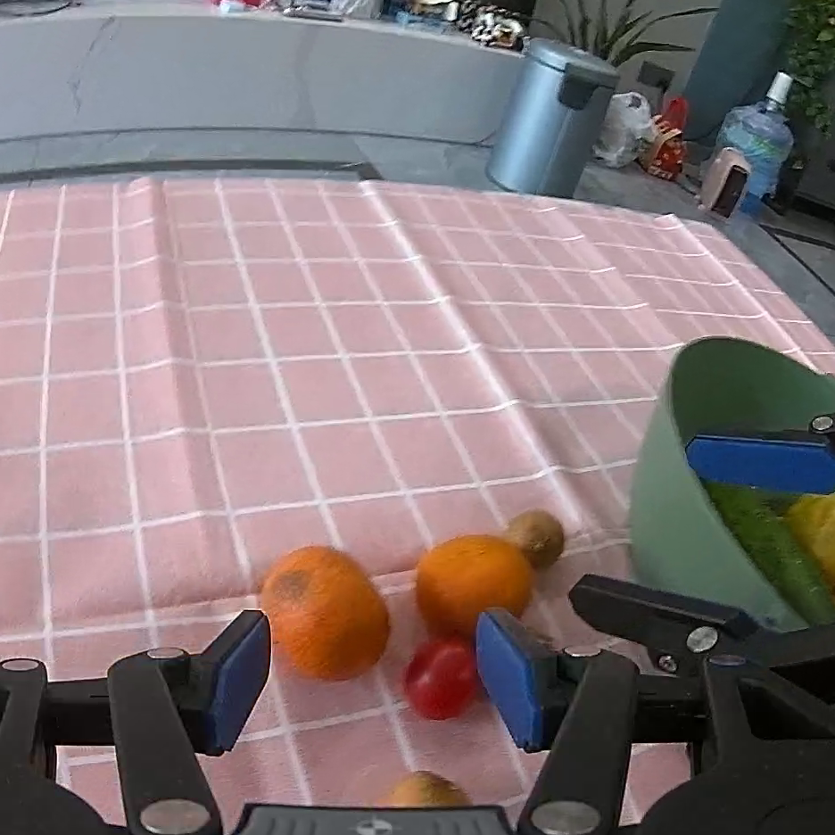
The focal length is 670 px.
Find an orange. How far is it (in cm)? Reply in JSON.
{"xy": [322, 604], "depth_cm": 20.4}
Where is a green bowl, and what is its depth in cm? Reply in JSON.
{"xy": [723, 383], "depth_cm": 31.5}
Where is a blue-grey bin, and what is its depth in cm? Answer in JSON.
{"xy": [565, 89], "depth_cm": 131.2}
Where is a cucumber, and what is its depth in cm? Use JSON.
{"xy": [753, 524], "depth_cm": 26.3}
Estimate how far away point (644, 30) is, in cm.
168.6
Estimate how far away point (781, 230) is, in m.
2.070
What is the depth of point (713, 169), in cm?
185.6
